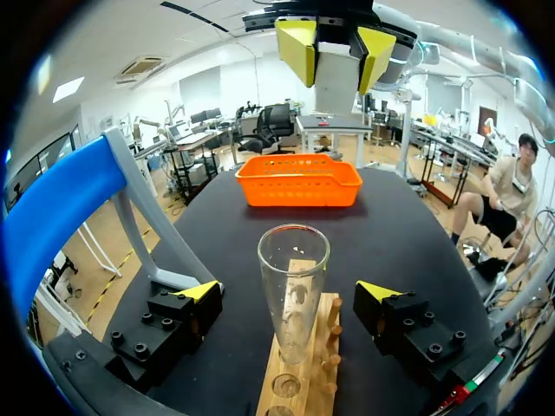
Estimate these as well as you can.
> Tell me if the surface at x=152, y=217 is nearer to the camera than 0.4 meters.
yes
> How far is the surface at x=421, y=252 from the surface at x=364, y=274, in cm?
14.3 centimeters
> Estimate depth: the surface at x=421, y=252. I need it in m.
0.288 meters
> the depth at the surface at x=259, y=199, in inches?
17.5 inches
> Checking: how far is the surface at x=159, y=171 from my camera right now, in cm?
354.7 centimeters
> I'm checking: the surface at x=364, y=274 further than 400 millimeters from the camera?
no
